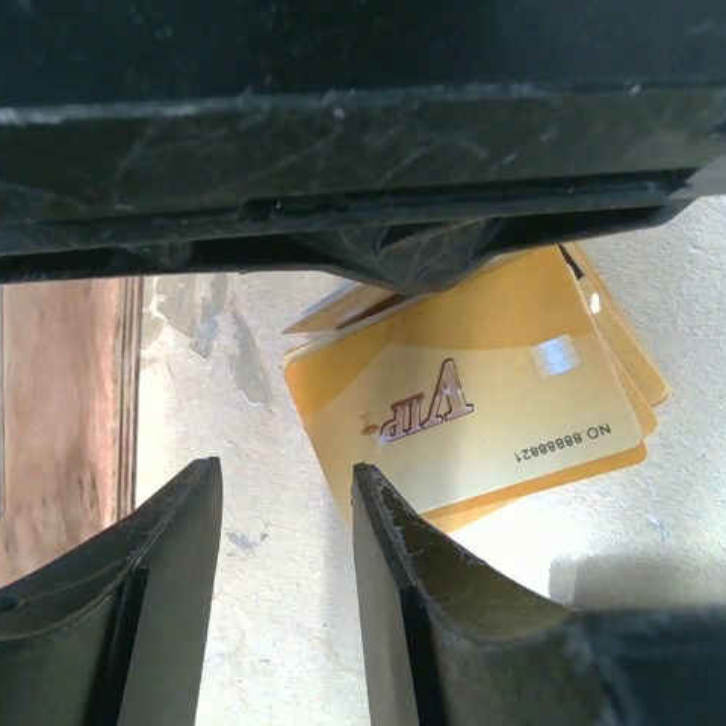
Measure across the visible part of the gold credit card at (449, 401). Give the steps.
True size ≈ 8.4 cm
Opposite edges: (317, 452), (602, 342)
Apparent size = √((602 - 317)² + (452 - 342)²) = 305 px
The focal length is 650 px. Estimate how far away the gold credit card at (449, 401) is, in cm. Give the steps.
Depth = focal length × true size / apparent size = 650 × 8.4 / 305 = 17.9 cm
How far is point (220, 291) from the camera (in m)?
0.229
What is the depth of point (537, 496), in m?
0.191
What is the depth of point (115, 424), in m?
0.243
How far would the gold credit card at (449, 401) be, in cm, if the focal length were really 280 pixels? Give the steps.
Depth = focal length × true size / apparent size = 280 × 8.4 / 305 = 7.7 cm
